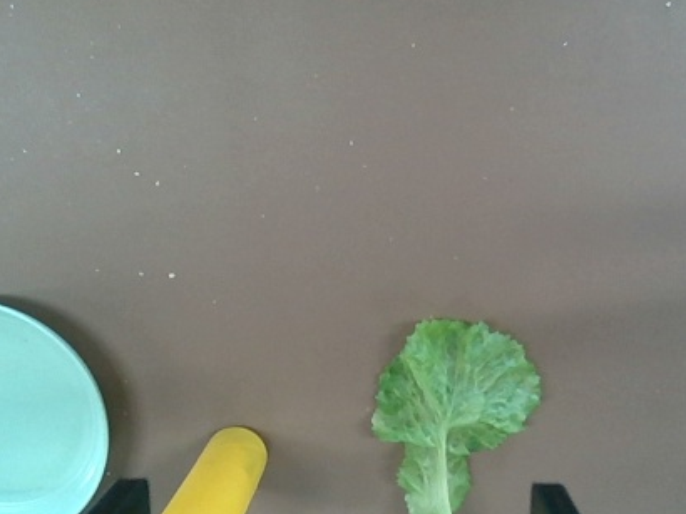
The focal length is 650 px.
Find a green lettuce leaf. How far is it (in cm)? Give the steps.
Location: (460, 389)
Endpoints: (405, 489), (491, 330)
Span in the image = √((491 − 405)² + (489 − 330)²) = 181 px
Actual span ≈ 13.7 cm
Distance = focal length × actual span ÷ span in the image = 650 × 13.7 ÷ 181 = 49.2 cm
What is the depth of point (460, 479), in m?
0.49
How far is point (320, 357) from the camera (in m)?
0.48
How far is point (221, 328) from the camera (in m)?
0.48
